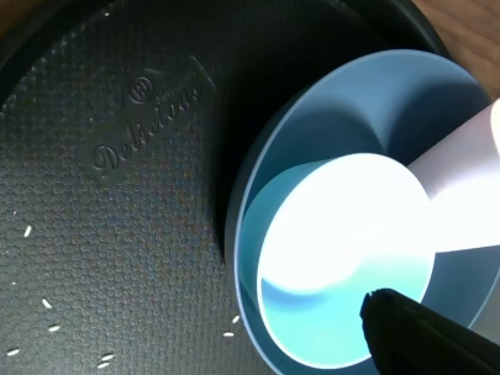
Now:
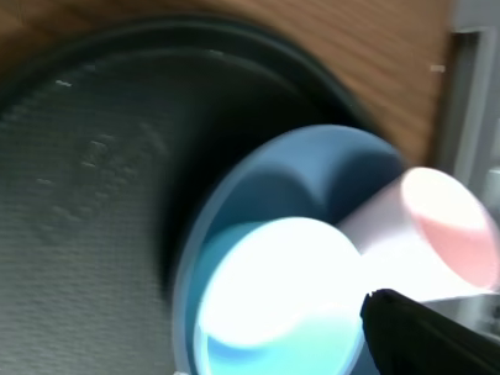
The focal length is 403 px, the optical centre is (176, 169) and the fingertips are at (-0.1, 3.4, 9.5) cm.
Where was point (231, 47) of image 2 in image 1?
out of view
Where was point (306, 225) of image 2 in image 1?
[373, 162]
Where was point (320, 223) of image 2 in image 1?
[388, 160]
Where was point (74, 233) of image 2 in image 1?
[124, 174]
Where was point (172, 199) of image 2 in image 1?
[223, 138]
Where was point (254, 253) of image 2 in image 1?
[313, 195]
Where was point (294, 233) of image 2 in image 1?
[359, 171]
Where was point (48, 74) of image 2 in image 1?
[89, 4]
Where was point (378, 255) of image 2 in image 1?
[455, 194]
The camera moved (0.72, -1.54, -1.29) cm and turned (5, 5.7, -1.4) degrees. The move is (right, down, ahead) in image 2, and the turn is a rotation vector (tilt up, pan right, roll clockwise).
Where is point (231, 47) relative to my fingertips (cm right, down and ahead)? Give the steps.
In image 1: out of view, so can't triangulate
Depth by eye ≈ 24.7 cm
Right of the camera = (x − centre x) × depth ÷ focal length = (231 − 176) × 24.7 ÷ 403 = 3.4 cm
Down from the camera = (y − centre y) × depth ÷ focal length = (47 − 169) × 24.7 ÷ 403 = -7.5 cm
From the fingertips = (right, down, depth) − fingertips = (3.4, -7.5, 24.7) − (-0.1, 3.4, 9.5) = (3.5, -10.9, 15.2) cm
Would closing now pinch that exact spot? no
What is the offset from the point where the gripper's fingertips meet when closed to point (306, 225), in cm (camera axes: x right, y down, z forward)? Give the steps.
In image 1: (373, 162)
Lens distortion: small
Corrected for the turn = (373, 162) rotated by (-5, -5.7, 1.4) degrees = (326, 201)
Shift in y = 201 − 225 = -24 px
Pixels from centre = 201 − 169 = 32 px
Depth = (focal length × move down − pixels from centre × move ahead) ÷ shift = (403 × (-1.54) − 32 × (-1.29)) ÷ (-24) = (-620.62 − (-41.28)) ÷ (-24) = -579.34 ÷ (-24) = 24.1 cm
Right of the camera = (x − centre x) × depth ÷ focal length = (306 − 176) × 24.1 ÷ 403 = 7.8 cm
Down from the camera = (y − centre y) × depth ÷ focal length = (225 − 169) × 24.1 ÷ 403 = 3.3 cm
From the fingertips = (right, down, depth) − fingertips = (7.8, 3.3, 24.1) − (-0.1, 3.4, 9.5) = (7.9, -0.1, 14.6) cm
Would closing now pinch that exact spot? no
